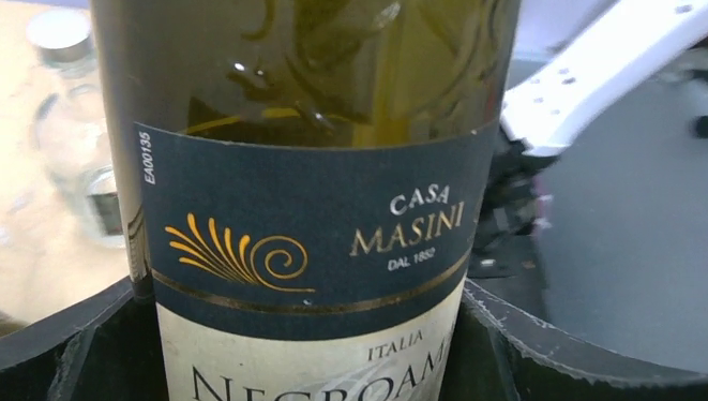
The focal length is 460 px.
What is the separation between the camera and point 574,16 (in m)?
0.72

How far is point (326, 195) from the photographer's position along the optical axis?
2.59 inches

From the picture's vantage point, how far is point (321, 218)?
0.220ft

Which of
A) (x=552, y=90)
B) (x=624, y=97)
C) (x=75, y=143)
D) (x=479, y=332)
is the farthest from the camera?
(x=624, y=97)

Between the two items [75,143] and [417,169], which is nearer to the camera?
[417,169]

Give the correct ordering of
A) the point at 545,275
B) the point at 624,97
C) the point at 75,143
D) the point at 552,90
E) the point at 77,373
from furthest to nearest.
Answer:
the point at 624,97, the point at 545,275, the point at 552,90, the point at 75,143, the point at 77,373

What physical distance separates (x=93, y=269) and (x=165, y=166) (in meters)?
0.43

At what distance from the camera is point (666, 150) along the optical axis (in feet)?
2.35

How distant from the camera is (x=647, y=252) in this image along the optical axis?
608 mm

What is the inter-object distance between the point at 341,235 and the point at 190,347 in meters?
0.04

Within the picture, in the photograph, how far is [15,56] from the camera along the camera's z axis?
514 mm

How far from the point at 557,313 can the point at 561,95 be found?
0.833 feet

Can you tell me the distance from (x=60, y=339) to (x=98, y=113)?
0.29 meters

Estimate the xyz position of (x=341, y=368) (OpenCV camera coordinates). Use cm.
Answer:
(-0.2, 2.8, 7.9)

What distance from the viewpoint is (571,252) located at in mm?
577

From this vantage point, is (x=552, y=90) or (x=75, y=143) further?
(x=552, y=90)

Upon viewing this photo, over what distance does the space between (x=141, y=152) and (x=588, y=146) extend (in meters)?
0.71

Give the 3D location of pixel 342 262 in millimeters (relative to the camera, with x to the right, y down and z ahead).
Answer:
(-2, 9, 70)

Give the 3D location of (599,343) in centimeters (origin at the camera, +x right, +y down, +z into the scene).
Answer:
(26.9, 15.7, 52.6)

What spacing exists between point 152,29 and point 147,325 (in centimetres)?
5.9

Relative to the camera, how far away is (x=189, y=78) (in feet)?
0.20

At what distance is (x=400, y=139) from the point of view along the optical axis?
0.07 m

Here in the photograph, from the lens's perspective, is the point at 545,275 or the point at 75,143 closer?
the point at 75,143
